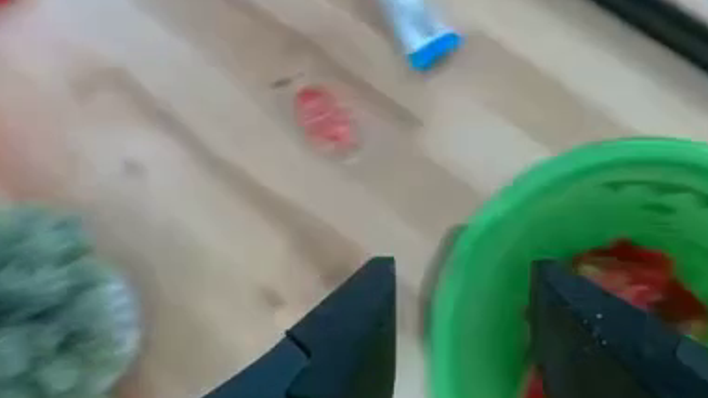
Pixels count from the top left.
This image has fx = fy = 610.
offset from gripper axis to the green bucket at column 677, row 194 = 4.0 in right, 1.5 in down
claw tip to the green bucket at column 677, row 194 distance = 7.3 in
